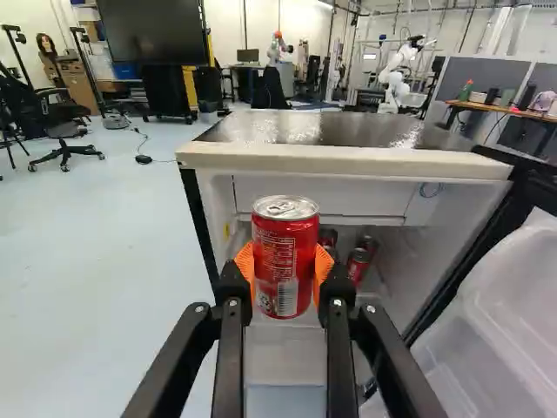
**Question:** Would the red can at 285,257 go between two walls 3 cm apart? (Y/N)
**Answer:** N.

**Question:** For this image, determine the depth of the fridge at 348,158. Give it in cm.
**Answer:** ~26.1 cm.

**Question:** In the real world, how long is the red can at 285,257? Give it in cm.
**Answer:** ~10.4 cm.

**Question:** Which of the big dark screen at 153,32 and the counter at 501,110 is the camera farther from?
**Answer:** The big dark screen.

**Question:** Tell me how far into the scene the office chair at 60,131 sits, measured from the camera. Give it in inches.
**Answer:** ~76.7 in.

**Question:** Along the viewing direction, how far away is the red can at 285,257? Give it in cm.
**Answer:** ~15.9 cm.

